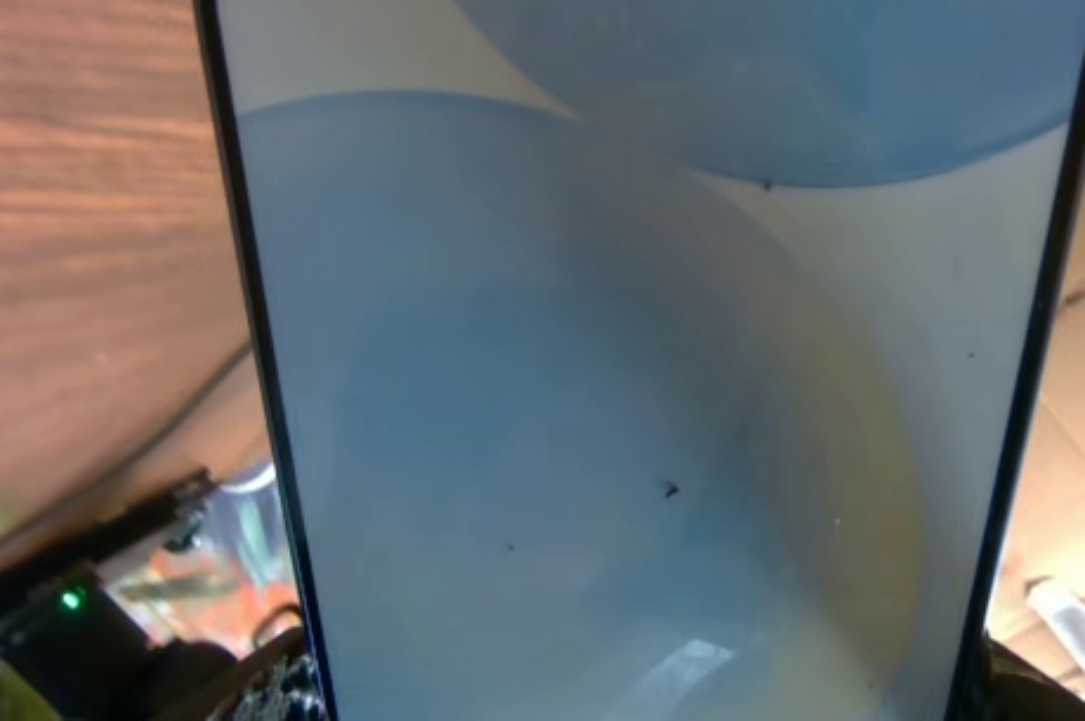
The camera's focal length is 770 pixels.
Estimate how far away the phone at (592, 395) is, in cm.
7.5
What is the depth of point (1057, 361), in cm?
83.7
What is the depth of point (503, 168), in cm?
6.8
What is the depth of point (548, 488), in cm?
7.8
